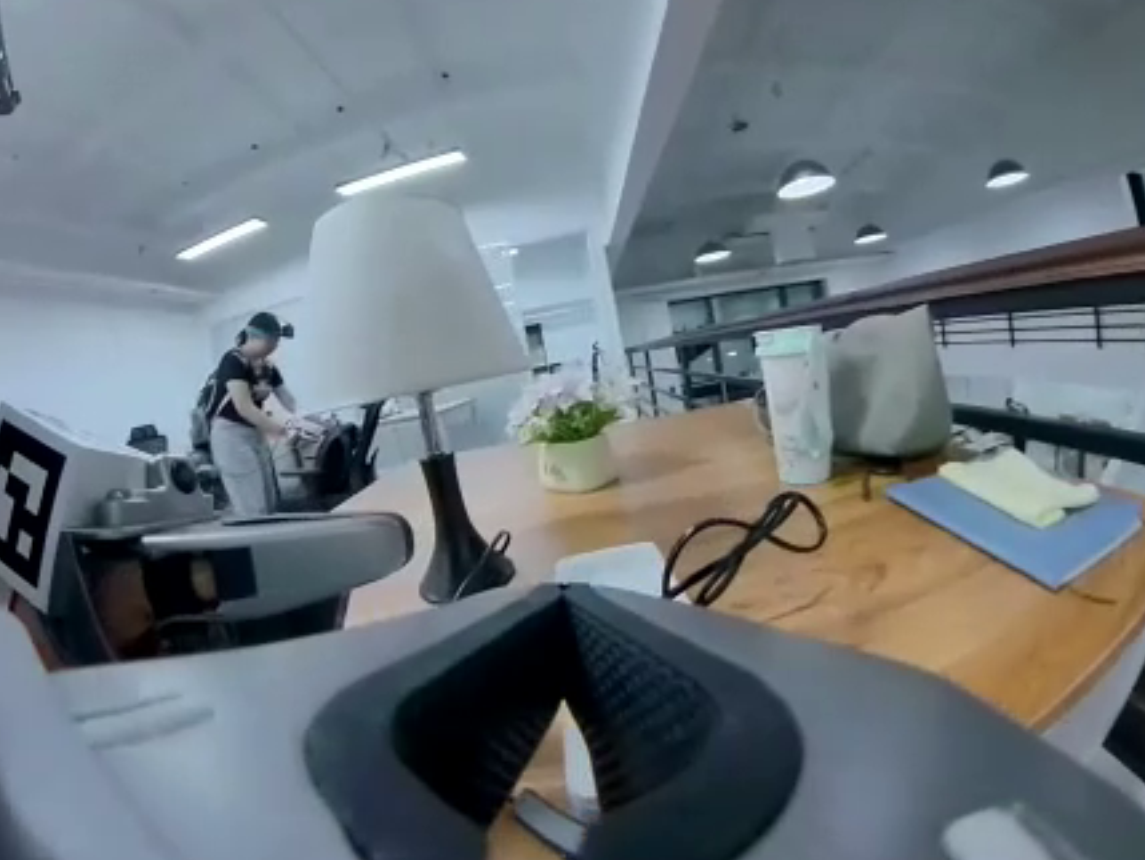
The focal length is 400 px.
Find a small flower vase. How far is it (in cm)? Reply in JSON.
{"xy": [580, 466], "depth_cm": 58.9}
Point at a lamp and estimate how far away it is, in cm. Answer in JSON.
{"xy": [401, 303], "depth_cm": 27.8}
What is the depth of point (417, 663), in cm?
6.3
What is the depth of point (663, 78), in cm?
151.5
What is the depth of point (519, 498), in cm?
61.4
